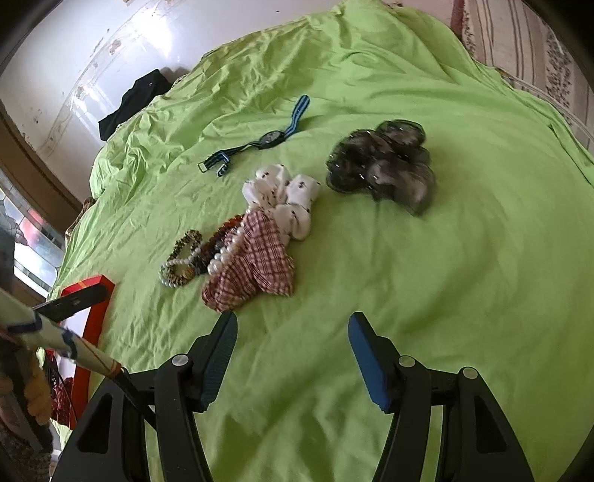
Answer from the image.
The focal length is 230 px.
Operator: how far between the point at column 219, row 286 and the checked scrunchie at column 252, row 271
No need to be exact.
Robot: Straight line: 3 cm.
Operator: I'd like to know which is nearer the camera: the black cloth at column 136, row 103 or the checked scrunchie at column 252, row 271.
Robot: The nearer one is the checked scrunchie.
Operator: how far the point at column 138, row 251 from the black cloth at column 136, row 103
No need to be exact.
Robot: The distance is about 57 cm.
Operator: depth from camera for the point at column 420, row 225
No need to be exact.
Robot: The point at column 420, row 225 sits about 15 cm away.
